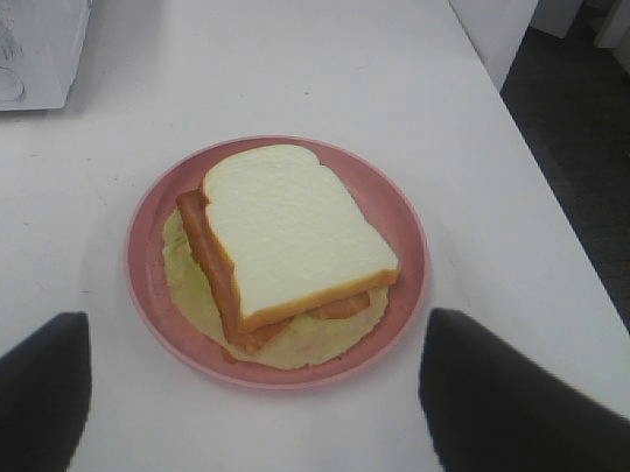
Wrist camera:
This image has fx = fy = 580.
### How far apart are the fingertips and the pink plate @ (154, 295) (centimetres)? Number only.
28.0

